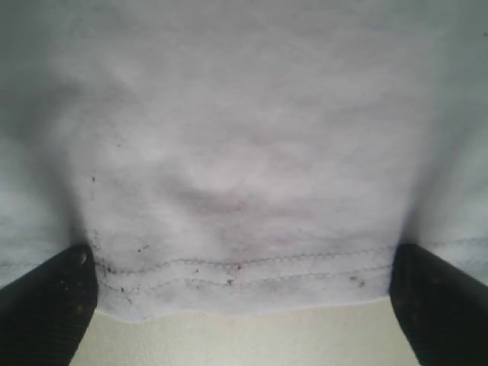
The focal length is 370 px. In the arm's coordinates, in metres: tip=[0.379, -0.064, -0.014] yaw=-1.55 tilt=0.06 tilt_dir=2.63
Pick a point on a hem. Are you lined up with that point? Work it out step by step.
Hem: at (244, 274)
Where the gripper would land: (247, 269)
Error right in the picture ≈ -0.001 m
Error up in the picture ≈ -0.002 m
Picture right, in the arm's axes = (cos(yaw), sin(yaw)) = (cos(-1.55), sin(-1.55)) = (0.021, -1.000)
Picture up, in the arm's axes = (-sin(yaw), cos(yaw)) = (1.000, 0.021)
Move = error right * picture right + error up * picture up = -0.001 * (0.021, -1.000) + (-0.002) * (1.000, 0.021) = (-0.002, 0.001) m
Goal = tip + move = (0.379, -0.064) + (-0.002, 0.001) = (0.377, -0.063) m
Distance to move = sqrt((-0.002)^2 + 0.001^2) = 0.002 m
Lined up (within 0.02 m)? 0.002 < 0.02, so yes
